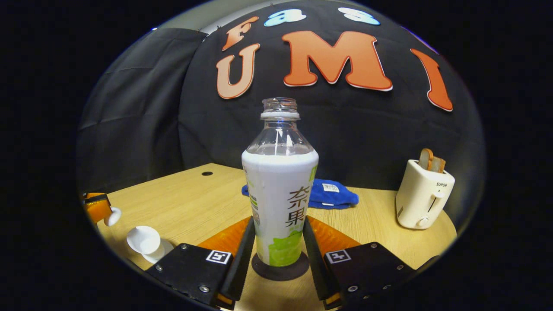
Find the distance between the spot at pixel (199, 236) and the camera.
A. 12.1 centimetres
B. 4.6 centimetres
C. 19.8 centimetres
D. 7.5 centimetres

C

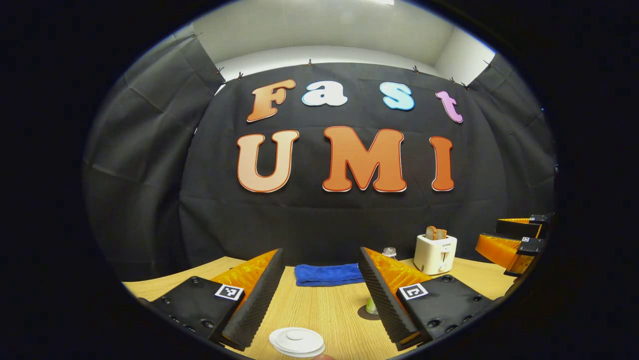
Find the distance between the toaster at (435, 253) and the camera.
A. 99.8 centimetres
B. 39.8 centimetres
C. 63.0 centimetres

B

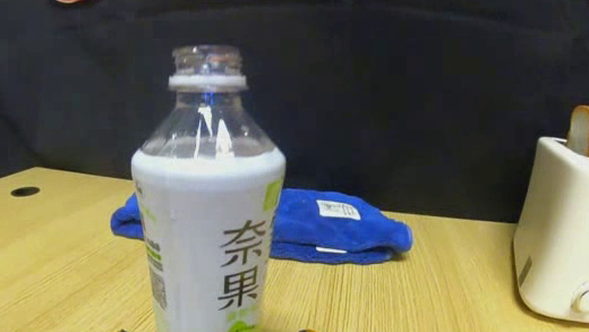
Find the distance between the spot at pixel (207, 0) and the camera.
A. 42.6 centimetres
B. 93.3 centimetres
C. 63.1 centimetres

A

